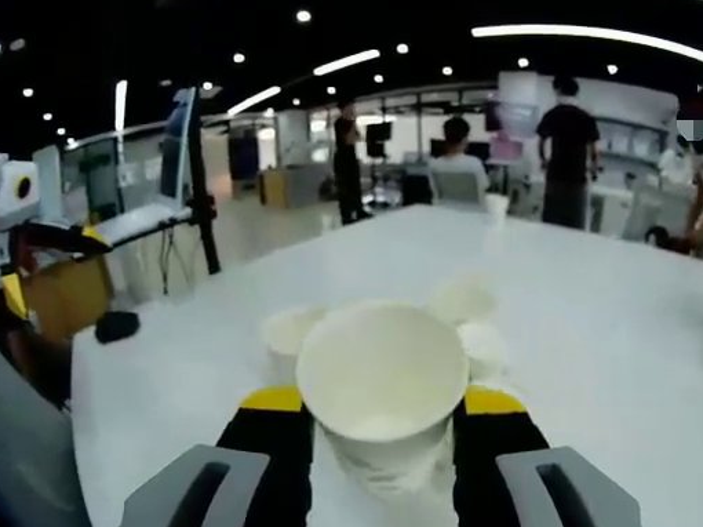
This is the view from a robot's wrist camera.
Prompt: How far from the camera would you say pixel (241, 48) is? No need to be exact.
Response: 343 cm.

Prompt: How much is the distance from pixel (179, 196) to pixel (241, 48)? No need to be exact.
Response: 456 cm.

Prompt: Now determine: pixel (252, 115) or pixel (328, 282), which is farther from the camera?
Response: Pixel (252, 115).

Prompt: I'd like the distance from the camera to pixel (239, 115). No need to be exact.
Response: 588 cm.

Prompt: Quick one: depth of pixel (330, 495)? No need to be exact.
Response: 16 cm.

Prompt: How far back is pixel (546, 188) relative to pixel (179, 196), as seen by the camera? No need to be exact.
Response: 157 cm.

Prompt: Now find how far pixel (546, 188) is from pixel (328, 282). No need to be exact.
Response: 240 cm.

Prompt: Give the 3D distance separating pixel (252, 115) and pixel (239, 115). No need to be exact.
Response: 35 cm.

